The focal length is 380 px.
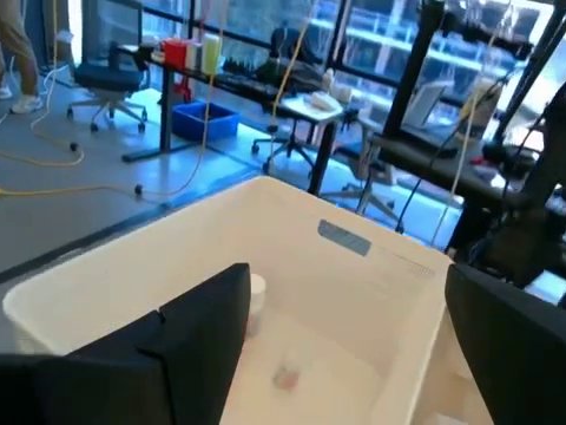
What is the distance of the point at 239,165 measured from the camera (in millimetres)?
3308

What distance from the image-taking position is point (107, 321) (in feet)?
1.255

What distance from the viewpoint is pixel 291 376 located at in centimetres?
52.9

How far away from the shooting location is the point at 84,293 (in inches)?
13.71

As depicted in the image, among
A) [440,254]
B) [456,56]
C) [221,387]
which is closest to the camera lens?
[221,387]

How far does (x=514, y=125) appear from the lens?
1040 millimetres

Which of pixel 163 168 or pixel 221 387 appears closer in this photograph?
pixel 221 387

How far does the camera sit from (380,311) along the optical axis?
1.745 ft

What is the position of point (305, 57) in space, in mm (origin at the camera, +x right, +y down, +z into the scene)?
(186, -1241, 3060)

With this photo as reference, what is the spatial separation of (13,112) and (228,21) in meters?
2.033

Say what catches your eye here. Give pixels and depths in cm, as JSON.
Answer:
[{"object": "bin", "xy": [133, 283], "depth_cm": 40.2}]

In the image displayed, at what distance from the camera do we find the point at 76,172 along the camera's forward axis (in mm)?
2655

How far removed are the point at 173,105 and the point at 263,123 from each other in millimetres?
842

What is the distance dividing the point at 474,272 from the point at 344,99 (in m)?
2.481

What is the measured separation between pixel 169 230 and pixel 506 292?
0.389 metres

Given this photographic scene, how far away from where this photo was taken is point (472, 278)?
9.1 centimetres

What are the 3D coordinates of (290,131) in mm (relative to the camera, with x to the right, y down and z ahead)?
(73, -739, 3513)

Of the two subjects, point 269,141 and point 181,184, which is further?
point 269,141
